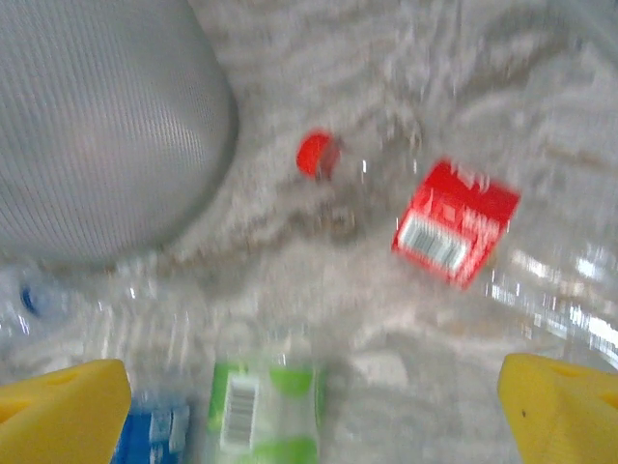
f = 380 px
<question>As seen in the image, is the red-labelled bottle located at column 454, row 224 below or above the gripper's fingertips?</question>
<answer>above</answer>
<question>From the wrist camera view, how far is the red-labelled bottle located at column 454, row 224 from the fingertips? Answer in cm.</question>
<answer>around 12.2 cm</answer>
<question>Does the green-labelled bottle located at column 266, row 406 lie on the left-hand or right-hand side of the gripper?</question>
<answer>left</answer>
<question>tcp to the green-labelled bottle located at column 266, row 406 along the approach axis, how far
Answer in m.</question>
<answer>around 0.059 m</answer>
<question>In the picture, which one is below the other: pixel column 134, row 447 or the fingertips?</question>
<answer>pixel column 134, row 447</answer>
